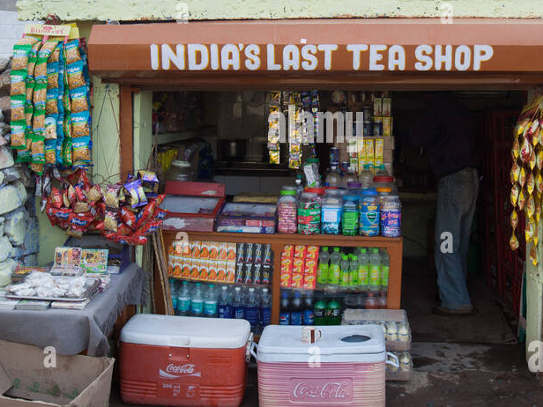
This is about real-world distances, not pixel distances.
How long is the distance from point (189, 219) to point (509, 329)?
11.2 feet

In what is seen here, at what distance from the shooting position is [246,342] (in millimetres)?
5576

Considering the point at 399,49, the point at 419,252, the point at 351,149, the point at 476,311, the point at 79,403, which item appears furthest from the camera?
the point at 419,252

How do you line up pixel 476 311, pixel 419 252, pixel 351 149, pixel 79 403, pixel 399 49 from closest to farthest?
pixel 79 403
pixel 399 49
pixel 351 149
pixel 476 311
pixel 419 252

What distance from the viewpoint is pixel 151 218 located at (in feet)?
19.0

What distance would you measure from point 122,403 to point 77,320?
3.71 ft

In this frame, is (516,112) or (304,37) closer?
(304,37)

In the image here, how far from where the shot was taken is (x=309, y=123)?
6300 mm

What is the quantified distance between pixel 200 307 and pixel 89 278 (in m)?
1.34

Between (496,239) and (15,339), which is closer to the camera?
(15,339)

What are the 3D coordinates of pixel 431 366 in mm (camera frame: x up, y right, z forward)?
(-1443, 1421, 6308)

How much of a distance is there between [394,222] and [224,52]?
2.14m

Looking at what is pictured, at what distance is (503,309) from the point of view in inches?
303

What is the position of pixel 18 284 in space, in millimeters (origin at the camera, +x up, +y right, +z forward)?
(-589, -1835, 5366)

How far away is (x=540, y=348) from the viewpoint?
5853 mm

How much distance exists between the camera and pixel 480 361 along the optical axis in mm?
6375

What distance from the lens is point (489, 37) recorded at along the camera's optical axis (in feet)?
16.6

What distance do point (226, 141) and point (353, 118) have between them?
288cm

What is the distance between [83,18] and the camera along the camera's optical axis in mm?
5862

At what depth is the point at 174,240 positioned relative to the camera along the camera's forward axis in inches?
254

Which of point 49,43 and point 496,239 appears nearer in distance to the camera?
point 49,43

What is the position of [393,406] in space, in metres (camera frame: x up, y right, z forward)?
(-1.58, 0.95, 5.58)

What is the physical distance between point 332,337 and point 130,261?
183 cm
